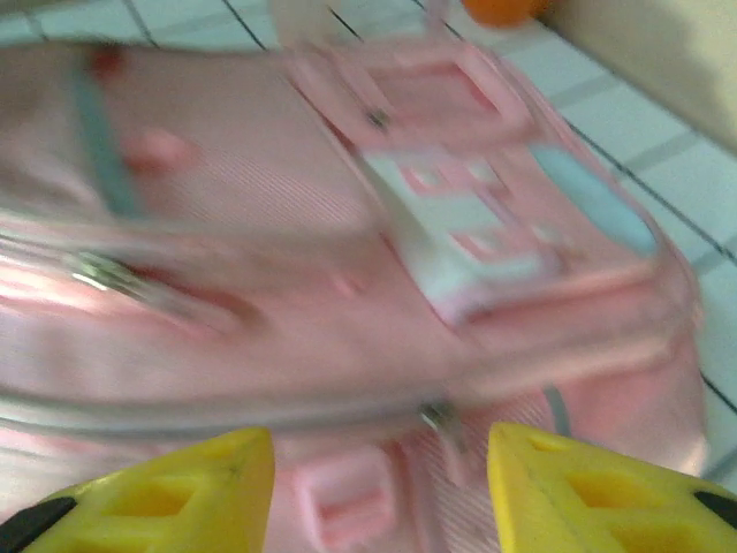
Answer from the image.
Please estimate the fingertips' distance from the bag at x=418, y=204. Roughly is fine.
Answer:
It's 17 centimeters.
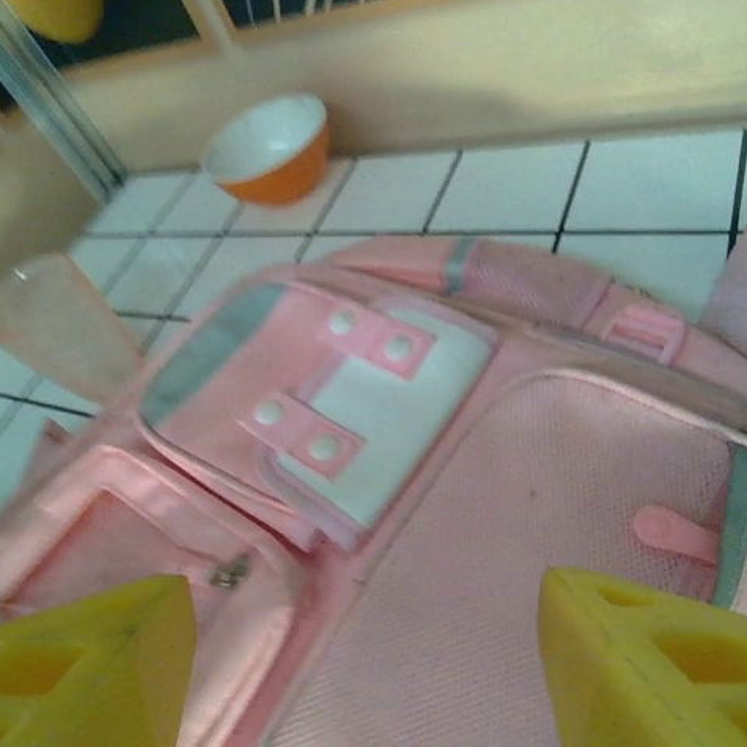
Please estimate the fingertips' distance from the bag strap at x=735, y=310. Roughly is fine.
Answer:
It's 32 centimeters.
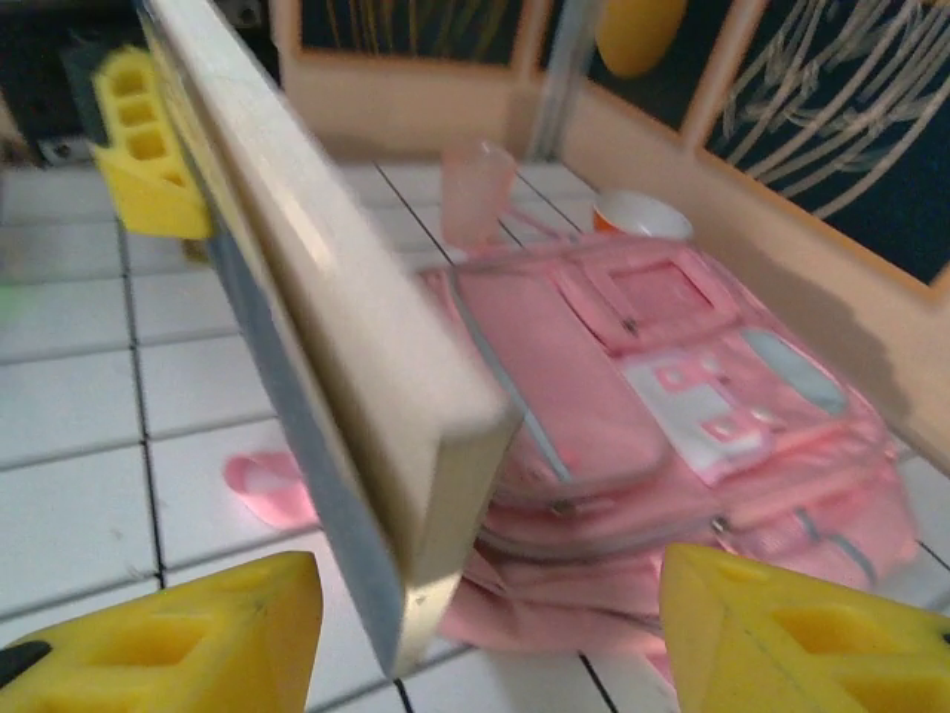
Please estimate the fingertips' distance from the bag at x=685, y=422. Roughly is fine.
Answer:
It's 35 centimeters.
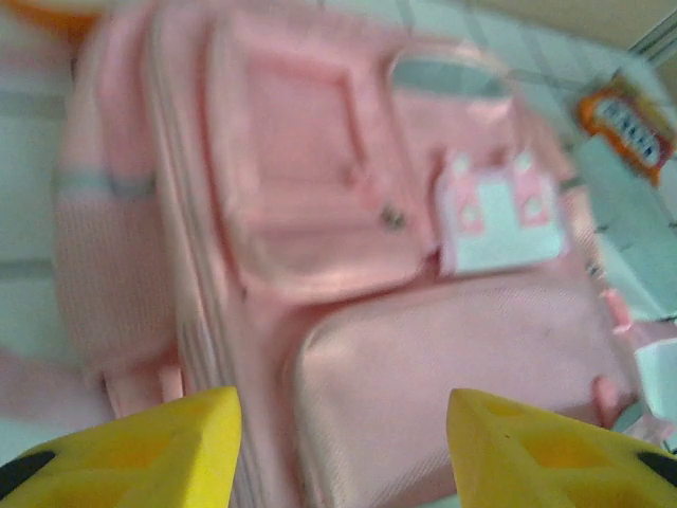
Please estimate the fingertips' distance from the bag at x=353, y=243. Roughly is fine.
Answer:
It's 13 centimeters.
